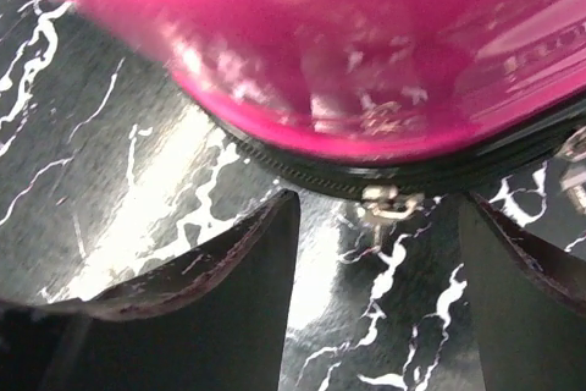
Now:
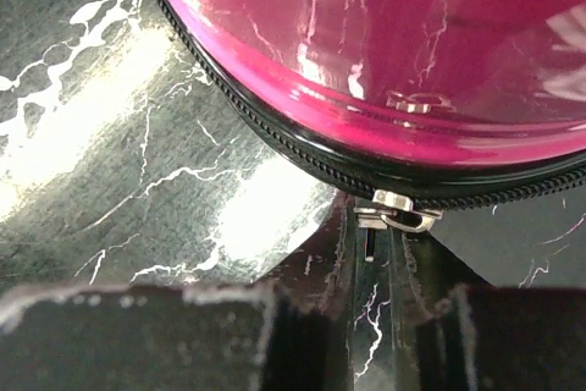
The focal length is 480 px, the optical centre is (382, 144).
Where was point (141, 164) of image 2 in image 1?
hidden
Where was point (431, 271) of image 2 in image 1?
on the gripper
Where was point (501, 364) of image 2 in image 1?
on the gripper
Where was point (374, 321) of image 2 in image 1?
hidden
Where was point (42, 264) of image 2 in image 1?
hidden
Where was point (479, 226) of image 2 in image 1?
out of view
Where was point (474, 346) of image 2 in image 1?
on the gripper
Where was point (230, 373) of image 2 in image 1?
on the gripper
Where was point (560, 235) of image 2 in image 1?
out of view
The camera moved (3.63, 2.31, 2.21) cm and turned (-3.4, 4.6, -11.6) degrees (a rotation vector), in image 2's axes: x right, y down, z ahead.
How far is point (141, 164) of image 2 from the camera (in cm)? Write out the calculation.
In image 1: hidden, so can't triangulate
Depth: about 22.0 cm
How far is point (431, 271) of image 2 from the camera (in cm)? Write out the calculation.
In image 1: it moves with the camera, so can't triangulate
Depth: about 8.5 cm
